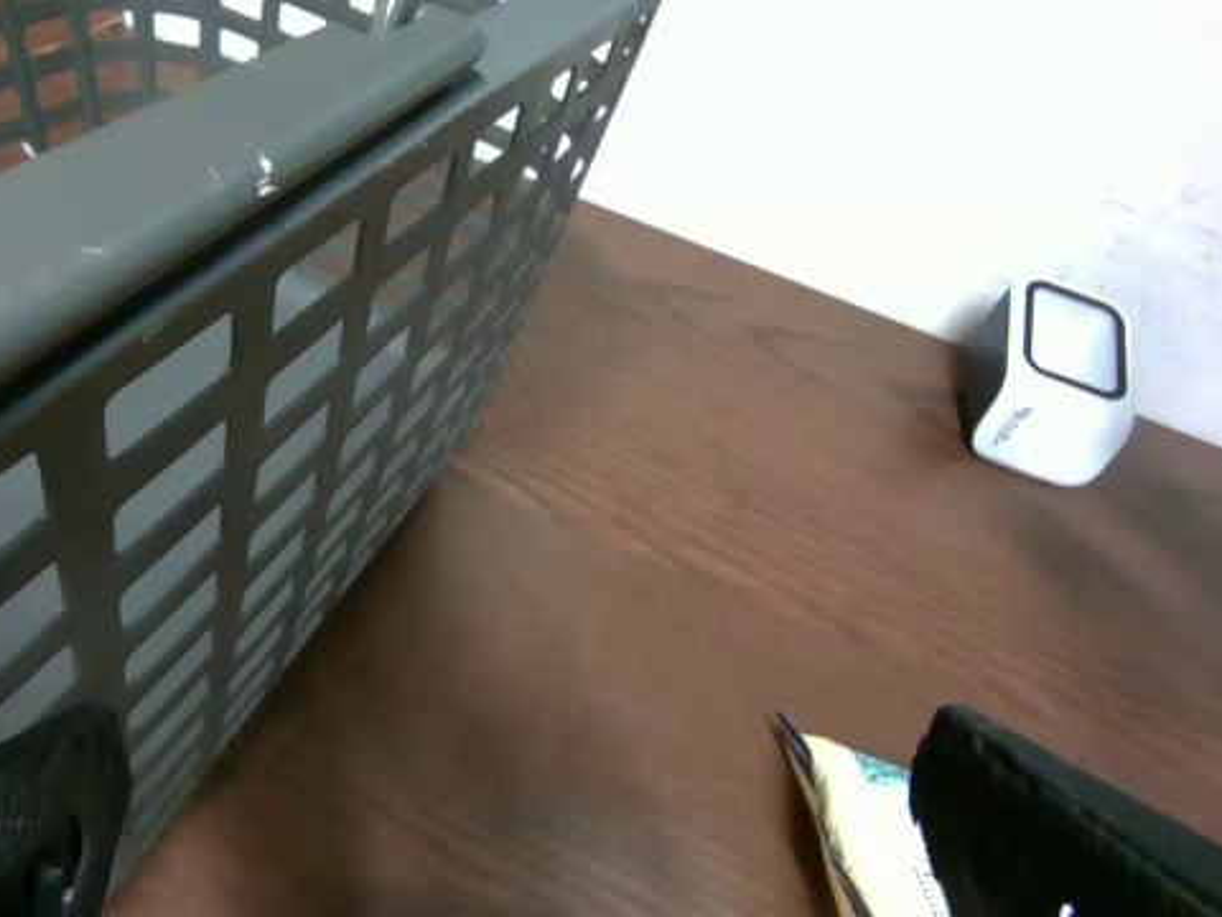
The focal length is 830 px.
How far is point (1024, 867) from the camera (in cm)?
7.7
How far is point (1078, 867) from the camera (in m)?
0.069
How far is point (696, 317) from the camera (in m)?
0.588
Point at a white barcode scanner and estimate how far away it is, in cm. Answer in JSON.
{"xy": [1050, 352], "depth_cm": 53.6}
